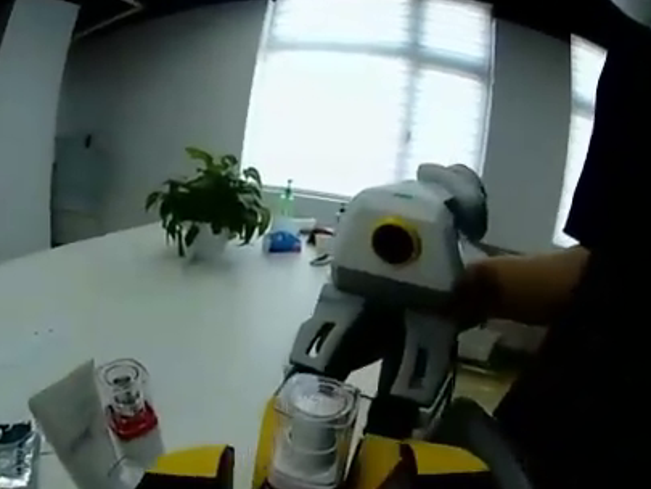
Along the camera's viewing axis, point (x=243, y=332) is 64 centimeters out.
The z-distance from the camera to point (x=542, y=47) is 192 centimeters.
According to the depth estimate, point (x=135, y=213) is 280 centimeters from the camera.
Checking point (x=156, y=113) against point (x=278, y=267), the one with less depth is point (x=278, y=267).
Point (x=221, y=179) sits 100 centimeters from the camera.
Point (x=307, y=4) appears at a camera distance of 230 centimeters.
